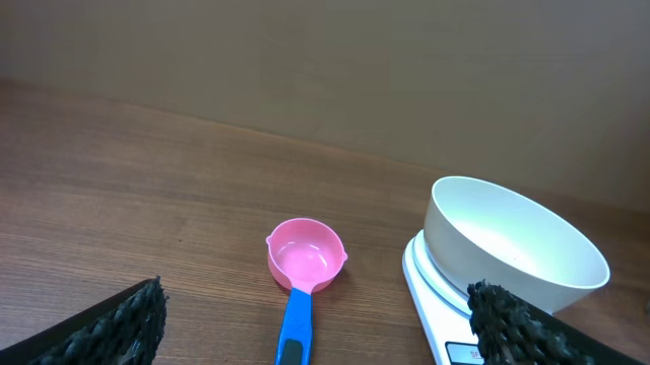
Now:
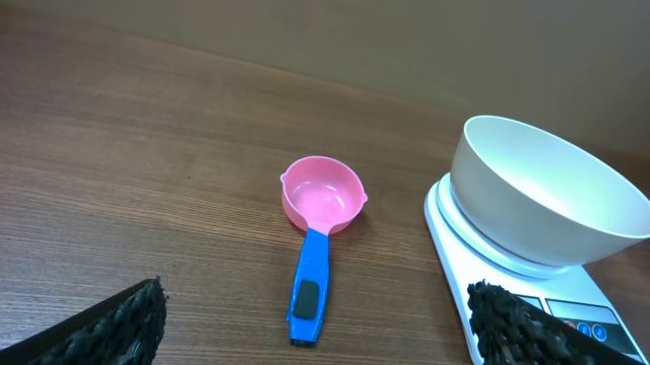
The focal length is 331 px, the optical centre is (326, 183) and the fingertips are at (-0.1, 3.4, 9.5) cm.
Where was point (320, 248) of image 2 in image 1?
[303, 307]
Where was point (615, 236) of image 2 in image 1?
[568, 287]
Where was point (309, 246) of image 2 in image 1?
[293, 305]
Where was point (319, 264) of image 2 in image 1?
[303, 322]
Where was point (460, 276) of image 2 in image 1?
[437, 330]
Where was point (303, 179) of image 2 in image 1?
[287, 240]
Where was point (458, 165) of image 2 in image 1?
[429, 225]
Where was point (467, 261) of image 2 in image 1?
[444, 314]
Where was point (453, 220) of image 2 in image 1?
[429, 275]
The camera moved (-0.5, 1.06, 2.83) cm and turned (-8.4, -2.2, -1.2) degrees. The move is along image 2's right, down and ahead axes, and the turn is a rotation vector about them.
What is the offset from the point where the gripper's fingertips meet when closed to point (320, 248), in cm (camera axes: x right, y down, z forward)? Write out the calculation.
In image 1: (303, 307)
Lens distortion: small
Corrected for the turn = (303, 307) rotated by (8.4, 2.2, 1.2) degrees = (314, 254)
Shift in x = 314 - 320 = -6 px, too small to triangulate
Estimated depth ≈ 25.1 cm
Right of the camera = (x - centre x) · depth / focal length = (320 - 326) · 25.1 / 331 = -0.5 cm
Down from the camera = (y - centre y) · depth / focal length = (248 - 183) · 25.1 / 331 = 4.9 cm
Offset = (right, down, depth) - fingertips = (-0.5, 4.9, 25.1) - (-0.1, 3.4, 9.5) = (-0.4, 1.5, 15.6) cm
Between the fingers? no
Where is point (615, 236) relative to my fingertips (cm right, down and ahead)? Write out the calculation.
In image 1: (568, 287)
Lens distortion: small
Corrected for the turn = (568, 287) rotated by (8.4, 2.2, 1.2) degrees = (577, 243)
Shift in x = 577 - 615 = -38 px
Pixels from centre = 577 - 326 = 251 px
Depth = (focal length · move right - pixels from centre · move ahead) / shift = (331 · (-0.5) - 251 · 2.83) / (-38) = (-165.5 - 710.33) / (-38) = -875.83 / (-38) = 23.0 cm
Right of the camera ≈ 20.4 cm
Down from the camera ≈ 3.8 cm
Offset = (right, down, depth) - fingertips = (20.4, 3.8, 23.0) - (-0.1, 3.4, 9.5) = (20.5, 0.4, 13.5) cm
Between the fingers? no
